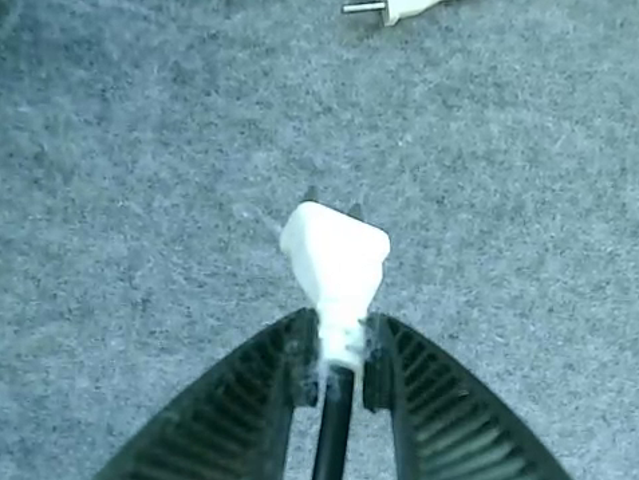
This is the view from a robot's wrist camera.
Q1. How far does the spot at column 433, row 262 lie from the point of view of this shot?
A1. approx. 22.7 cm

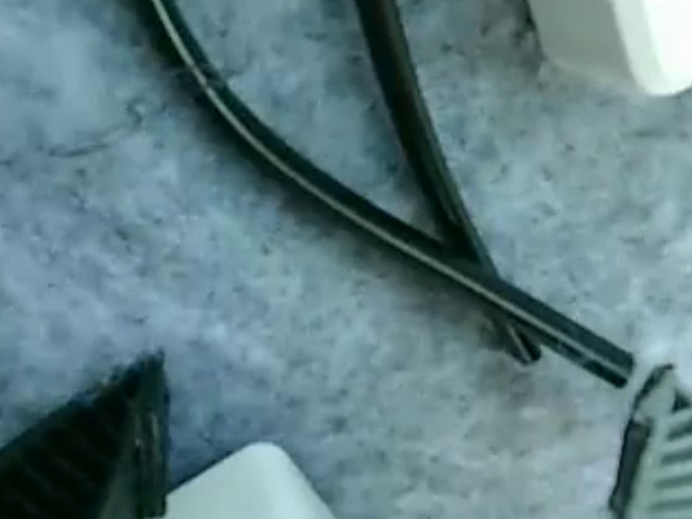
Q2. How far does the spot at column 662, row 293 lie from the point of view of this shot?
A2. approx. 11.4 cm

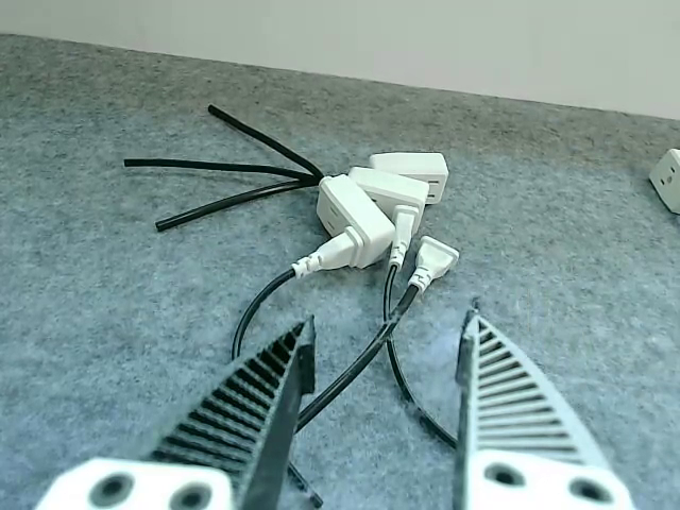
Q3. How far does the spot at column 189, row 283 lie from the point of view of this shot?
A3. approx. 23.7 cm

